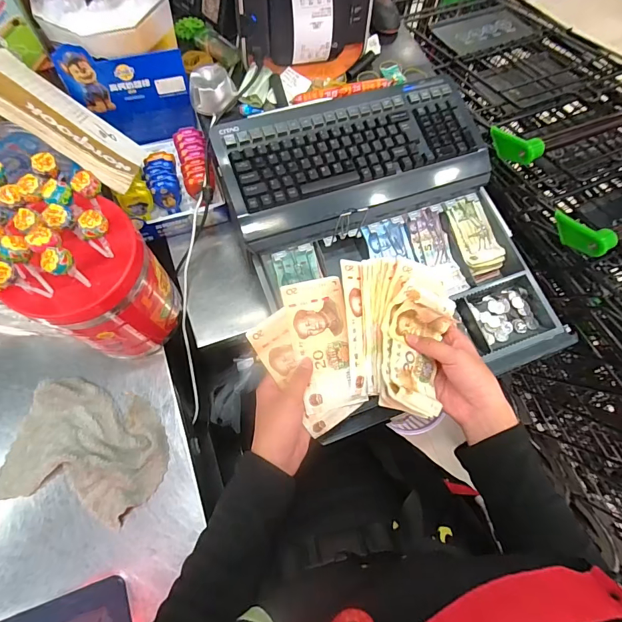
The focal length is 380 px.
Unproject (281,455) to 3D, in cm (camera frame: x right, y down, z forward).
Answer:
(-2.8, 13.9, 36.7)

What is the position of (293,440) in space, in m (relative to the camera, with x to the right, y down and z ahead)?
(-0.017, 0.129, 0.380)

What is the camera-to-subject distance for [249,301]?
2.031 feet

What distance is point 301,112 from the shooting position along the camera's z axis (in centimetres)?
57.0

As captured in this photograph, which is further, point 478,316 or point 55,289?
point 478,316

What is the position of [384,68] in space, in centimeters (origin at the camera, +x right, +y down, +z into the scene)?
(12.0, -39.9, 63.0)

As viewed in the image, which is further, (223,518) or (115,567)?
(115,567)

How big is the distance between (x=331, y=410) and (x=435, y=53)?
85.4cm

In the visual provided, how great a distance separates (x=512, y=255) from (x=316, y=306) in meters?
0.358

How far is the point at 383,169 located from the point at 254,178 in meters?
0.188

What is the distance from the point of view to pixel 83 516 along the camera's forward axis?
0.498 m

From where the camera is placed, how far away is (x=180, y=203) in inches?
24.08

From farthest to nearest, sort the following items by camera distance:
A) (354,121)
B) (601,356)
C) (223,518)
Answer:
(601,356) → (354,121) → (223,518)

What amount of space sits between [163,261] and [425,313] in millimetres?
424

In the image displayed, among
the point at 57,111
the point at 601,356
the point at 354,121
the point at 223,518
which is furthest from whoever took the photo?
the point at 601,356

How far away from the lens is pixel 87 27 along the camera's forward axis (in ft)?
1.578

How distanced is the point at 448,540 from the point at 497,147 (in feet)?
1.964

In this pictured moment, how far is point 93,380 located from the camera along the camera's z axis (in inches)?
22.08

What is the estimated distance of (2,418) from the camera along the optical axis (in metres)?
0.536

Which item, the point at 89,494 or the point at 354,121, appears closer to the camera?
the point at 89,494

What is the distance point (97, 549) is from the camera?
0.491 m

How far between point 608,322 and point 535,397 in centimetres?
35.2

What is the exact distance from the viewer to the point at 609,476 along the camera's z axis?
84.6 centimetres
